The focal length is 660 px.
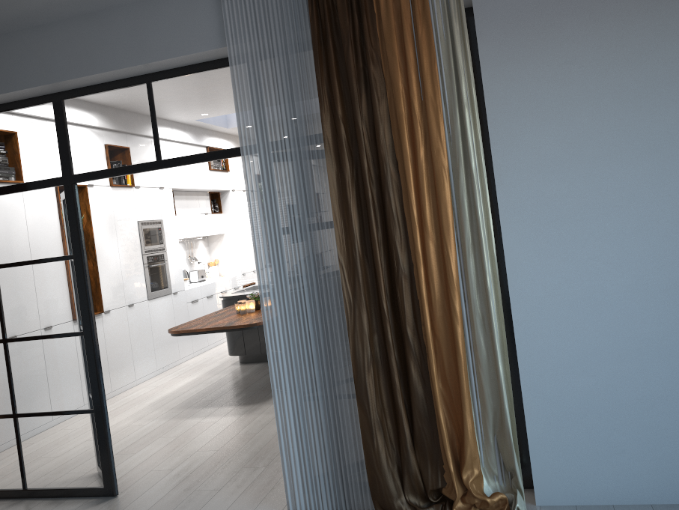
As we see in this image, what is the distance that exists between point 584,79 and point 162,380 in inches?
247

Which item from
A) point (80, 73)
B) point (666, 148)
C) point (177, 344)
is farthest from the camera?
point (177, 344)

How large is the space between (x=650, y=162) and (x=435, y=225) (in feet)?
3.61

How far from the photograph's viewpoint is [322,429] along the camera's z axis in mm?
3787

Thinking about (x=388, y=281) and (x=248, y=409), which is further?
(x=248, y=409)

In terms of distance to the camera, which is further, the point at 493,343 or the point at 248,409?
the point at 248,409

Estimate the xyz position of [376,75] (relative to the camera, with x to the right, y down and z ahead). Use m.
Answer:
(0.19, -0.95, 3.49)

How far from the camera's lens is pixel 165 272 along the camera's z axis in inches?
334

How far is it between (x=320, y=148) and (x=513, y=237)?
1.15m

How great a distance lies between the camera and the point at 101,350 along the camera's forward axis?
7368 mm

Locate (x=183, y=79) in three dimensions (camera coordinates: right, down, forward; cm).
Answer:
(-97, -110, 411)

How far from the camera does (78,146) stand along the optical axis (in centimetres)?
433

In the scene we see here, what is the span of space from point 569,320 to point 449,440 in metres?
0.88

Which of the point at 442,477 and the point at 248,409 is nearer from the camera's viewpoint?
the point at 442,477

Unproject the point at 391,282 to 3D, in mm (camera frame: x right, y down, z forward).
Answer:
(280, 147, 3556)

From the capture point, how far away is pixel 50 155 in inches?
173

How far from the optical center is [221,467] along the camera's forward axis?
4.75 m

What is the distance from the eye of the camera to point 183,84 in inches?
162

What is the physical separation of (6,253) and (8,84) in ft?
3.77

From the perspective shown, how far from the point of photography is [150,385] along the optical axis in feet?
25.8

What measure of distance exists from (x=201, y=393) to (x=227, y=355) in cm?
207

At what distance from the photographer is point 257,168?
3771mm

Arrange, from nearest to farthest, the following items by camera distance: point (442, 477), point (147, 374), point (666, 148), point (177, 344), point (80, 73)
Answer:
1. point (666, 148)
2. point (442, 477)
3. point (80, 73)
4. point (147, 374)
5. point (177, 344)
